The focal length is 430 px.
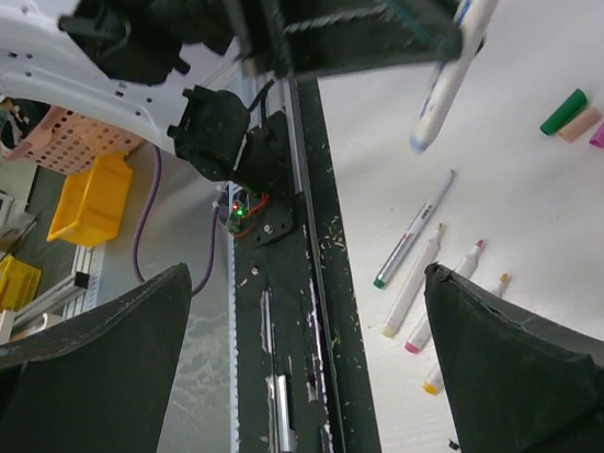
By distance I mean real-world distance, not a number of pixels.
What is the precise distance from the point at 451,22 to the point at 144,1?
0.197m

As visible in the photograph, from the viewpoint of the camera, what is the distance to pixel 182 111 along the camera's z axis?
45.1 cm

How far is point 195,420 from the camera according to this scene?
0.493 metres

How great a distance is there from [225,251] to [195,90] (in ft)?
0.701

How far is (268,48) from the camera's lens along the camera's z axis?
0.205 m

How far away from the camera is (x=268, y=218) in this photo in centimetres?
52.7

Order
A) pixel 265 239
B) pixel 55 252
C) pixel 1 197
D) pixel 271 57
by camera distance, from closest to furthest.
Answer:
pixel 271 57 → pixel 265 239 → pixel 55 252 → pixel 1 197

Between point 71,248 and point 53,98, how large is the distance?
9.245 feet

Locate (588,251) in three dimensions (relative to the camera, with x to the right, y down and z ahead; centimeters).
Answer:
(20.8, 1.8, 30.4)

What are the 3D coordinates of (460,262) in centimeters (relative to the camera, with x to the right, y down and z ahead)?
(13.3, 3.0, 35.5)

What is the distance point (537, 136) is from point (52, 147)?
837mm

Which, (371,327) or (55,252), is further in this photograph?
(55,252)

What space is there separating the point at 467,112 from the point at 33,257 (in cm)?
373.5

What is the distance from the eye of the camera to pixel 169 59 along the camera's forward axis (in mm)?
297

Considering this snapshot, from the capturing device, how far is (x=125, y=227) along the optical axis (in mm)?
788

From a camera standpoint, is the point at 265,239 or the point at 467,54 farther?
the point at 265,239

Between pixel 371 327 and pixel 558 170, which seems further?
pixel 371 327

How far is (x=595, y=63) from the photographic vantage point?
34.9cm

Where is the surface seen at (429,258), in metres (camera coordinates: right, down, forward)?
(0.113, 0.028, 0.378)

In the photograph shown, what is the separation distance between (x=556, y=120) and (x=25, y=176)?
478.1 centimetres

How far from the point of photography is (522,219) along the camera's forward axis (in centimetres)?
34.2

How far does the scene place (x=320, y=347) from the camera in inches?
16.62

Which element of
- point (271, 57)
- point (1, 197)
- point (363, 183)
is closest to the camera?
point (271, 57)
